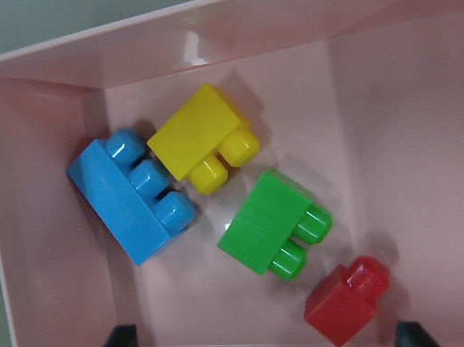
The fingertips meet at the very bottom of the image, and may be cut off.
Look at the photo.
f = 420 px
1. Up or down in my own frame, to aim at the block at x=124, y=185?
Up, in the image.
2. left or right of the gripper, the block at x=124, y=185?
Going by the photo, left.
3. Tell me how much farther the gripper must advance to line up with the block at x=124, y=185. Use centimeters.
16 cm in the pointing direction.
